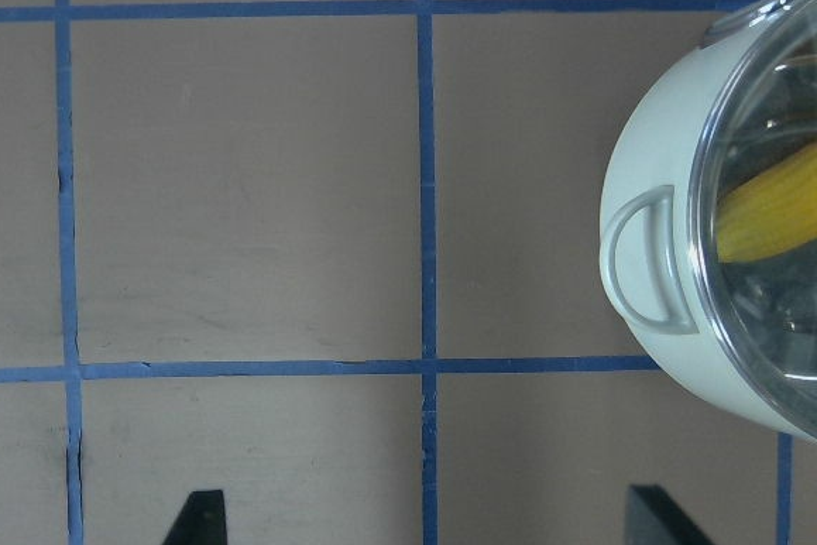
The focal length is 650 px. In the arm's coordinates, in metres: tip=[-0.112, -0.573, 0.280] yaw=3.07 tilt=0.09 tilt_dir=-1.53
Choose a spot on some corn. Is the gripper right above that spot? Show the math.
Corn: at (768, 216)
Where the gripper would land: (392, 345)
Offset right in the image ≈ 0.200 m
Offset up in the image ≈ 0.079 m
Image right, in the arm's axes = (cos(yaw), sin(yaw)) = (cos(3.07), sin(3.07)) = (-0.997, 0.072)
Image up, in the arm's axes = (-sin(yaw), cos(yaw)) = (-0.072, -0.997)
Move = offset right × image right + offset up × image up = 0.200 × (-0.997, 0.072) + 0.079 × (-0.072, -0.997) = (-0.205, -0.064) m
Target = tip + move = (-0.112, -0.573) + (-0.205, -0.064) = (-0.317, -0.637) m
Length of the move = √((-0.205)² + (-0.064)²) = 0.215 m
Lined up (within 0.02 m)? 0.215 ≥ 0.02, so no
